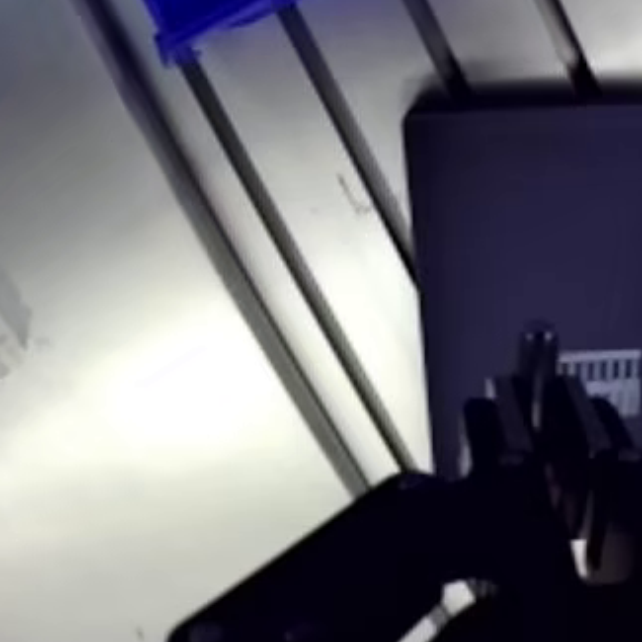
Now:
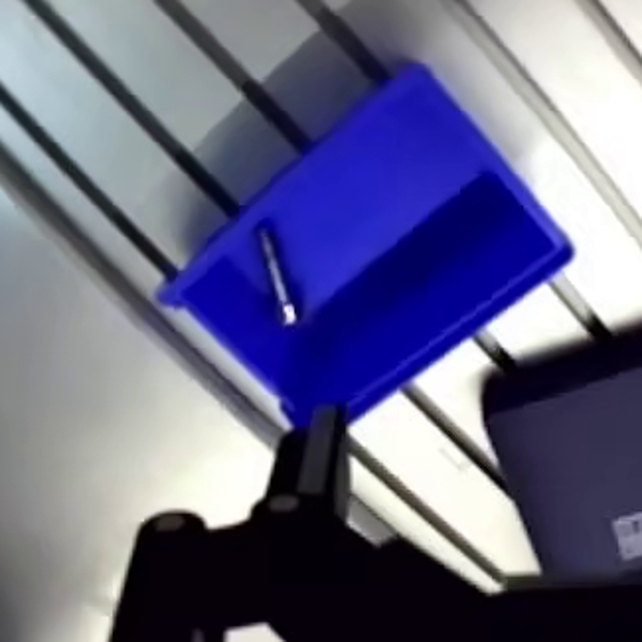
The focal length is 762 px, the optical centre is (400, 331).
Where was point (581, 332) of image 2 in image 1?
[560, 72]
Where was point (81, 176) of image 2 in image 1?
out of view
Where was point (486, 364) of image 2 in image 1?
[427, 71]
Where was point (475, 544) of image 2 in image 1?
[350, 335]
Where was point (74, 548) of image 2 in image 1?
out of view
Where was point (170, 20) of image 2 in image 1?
out of view
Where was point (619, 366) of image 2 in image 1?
[597, 103]
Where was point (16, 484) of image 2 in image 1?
out of view
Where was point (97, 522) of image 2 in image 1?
out of view
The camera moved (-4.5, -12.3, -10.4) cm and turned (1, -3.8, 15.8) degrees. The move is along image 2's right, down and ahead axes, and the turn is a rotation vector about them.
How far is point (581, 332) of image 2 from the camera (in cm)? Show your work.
Match in image 1: (560, 72)
Lens distortion: too large to triangulate
Estimated depth: about 39.9 cm
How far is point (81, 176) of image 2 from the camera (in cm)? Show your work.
Match in image 1: out of view, so can't triangulate
Estimated depth: about 37.5 cm
